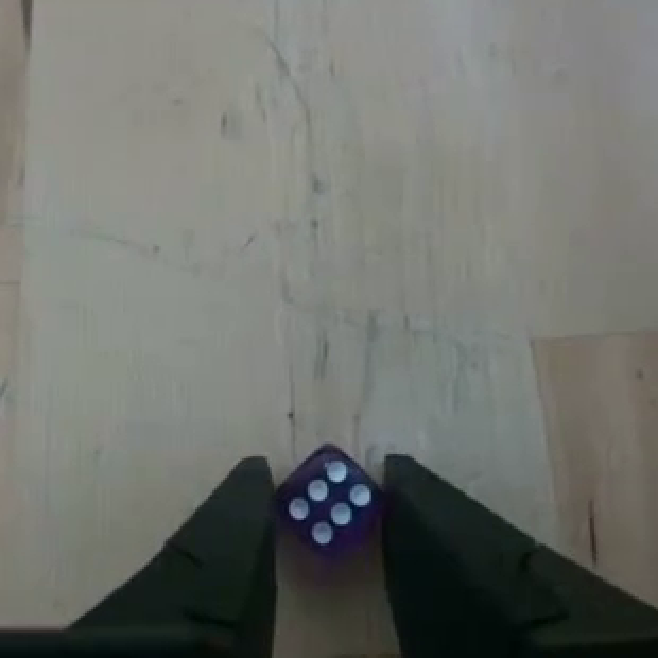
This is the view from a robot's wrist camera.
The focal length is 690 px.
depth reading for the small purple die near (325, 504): 10.1 cm
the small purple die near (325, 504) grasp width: 1.4 cm
